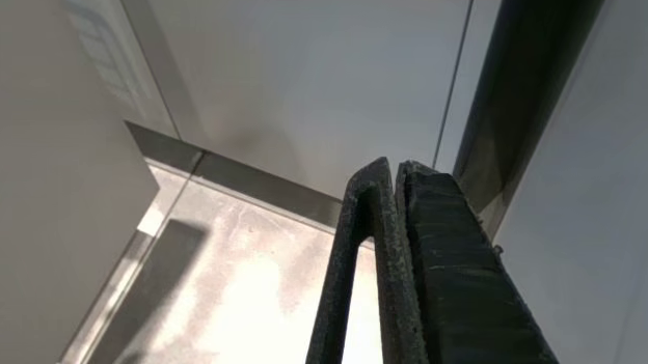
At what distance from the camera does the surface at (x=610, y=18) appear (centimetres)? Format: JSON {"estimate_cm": 31.9}
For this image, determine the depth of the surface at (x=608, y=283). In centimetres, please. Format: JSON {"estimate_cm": 54.2}
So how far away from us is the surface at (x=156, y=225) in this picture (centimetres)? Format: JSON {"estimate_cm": 92.4}
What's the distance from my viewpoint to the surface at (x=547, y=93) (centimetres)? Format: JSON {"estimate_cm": 41.8}
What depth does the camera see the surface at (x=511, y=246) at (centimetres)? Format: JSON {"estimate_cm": 56.1}
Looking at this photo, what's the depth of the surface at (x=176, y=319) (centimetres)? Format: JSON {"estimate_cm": 85.8}
